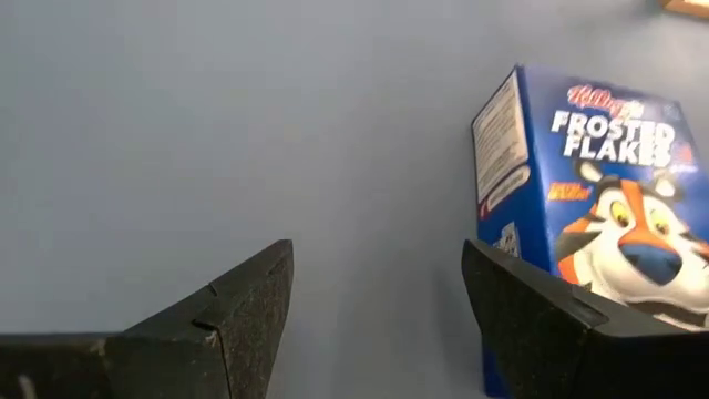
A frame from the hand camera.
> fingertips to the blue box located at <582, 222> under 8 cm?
Yes
